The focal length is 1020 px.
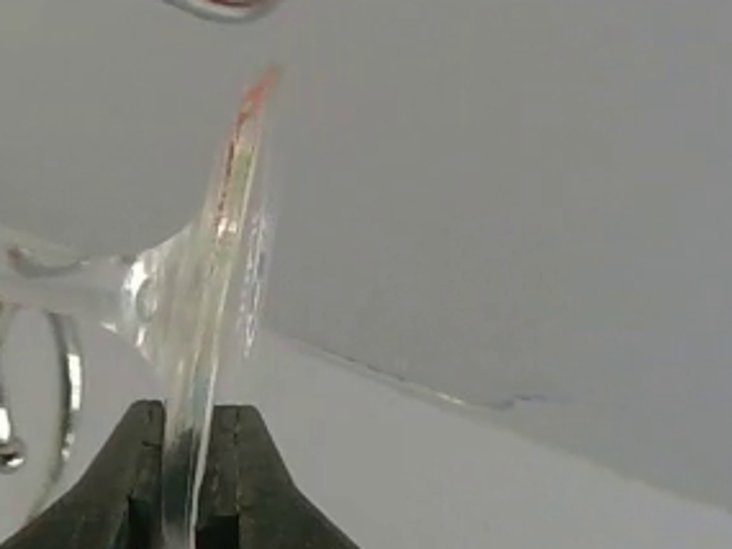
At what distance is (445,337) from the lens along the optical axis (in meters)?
0.526

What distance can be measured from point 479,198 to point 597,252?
0.186 feet

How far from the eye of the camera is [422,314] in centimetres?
52.3

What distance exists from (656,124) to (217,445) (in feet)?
1.095

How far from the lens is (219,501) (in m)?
0.101

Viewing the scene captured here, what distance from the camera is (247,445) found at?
0.395ft

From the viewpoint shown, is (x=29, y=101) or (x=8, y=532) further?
(x=29, y=101)

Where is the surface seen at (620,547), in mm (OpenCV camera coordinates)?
(120, 131, 500)

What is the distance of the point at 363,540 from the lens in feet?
1.589

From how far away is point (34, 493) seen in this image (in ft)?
1.575

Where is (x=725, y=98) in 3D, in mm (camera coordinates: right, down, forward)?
(134, -66, 400)

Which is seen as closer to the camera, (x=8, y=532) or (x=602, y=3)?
(x=602, y=3)

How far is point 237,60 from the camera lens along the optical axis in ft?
1.541

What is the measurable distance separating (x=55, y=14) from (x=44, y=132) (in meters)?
0.078

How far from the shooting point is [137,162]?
532 millimetres

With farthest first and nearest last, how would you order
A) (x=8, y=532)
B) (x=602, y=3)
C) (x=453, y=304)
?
(x=453, y=304), (x=8, y=532), (x=602, y=3)

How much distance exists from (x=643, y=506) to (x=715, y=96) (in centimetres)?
21.8

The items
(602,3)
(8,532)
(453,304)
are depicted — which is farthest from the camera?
(453,304)

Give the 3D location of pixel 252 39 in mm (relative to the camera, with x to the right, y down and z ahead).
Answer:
(-52, -107, 460)

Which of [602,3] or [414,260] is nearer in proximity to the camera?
[602,3]

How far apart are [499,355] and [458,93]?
145mm

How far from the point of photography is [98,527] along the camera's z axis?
3.65 inches

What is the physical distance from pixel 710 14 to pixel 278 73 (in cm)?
18.3
